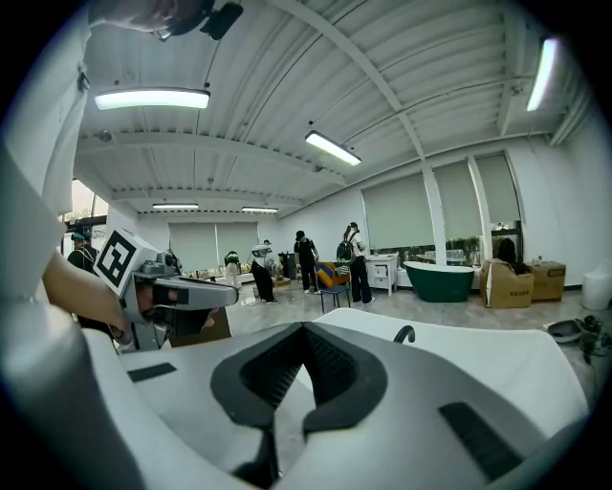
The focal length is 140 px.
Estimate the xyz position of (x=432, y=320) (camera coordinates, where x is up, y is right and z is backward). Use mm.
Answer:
(-918, 1666, -1443)

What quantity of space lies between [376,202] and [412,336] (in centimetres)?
349.5

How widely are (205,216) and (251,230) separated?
1650 mm

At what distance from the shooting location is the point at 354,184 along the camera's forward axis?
11.536 ft

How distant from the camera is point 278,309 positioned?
261.3 centimetres

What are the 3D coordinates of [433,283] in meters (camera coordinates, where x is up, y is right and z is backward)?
(-0.520, 1.996, -1.817)

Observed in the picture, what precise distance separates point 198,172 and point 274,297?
3.131m

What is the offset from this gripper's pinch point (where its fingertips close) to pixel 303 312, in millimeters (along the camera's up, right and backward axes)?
(-1031, -45, -2320)

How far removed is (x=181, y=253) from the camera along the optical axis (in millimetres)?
3846

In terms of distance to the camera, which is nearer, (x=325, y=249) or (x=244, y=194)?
(x=244, y=194)

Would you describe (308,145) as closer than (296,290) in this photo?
Yes

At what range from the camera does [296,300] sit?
2.994m

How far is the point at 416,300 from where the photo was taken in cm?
209.3

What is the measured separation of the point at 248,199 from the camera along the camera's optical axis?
3576 millimetres

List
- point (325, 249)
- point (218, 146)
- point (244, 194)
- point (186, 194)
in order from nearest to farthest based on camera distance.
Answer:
point (218, 146)
point (186, 194)
point (244, 194)
point (325, 249)

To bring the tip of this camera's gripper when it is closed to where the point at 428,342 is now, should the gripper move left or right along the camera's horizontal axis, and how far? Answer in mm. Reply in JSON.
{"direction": "right", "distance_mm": 713}

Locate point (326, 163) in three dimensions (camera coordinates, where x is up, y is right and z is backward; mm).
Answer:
(1781, 406, -2671)

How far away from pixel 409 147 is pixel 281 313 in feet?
12.852

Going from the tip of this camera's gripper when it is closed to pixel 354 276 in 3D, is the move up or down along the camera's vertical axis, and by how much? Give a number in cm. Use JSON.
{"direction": "down", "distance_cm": 42.0}

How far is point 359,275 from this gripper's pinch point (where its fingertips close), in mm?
2623

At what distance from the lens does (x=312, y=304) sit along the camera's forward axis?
270.8 centimetres

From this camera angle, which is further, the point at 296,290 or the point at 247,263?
the point at 247,263

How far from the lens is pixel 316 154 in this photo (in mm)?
2360

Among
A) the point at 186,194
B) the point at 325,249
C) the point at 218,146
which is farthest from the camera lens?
the point at 325,249

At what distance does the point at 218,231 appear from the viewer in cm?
445.9

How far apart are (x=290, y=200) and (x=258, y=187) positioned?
1.257m

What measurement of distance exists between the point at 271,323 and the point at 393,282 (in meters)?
2.507
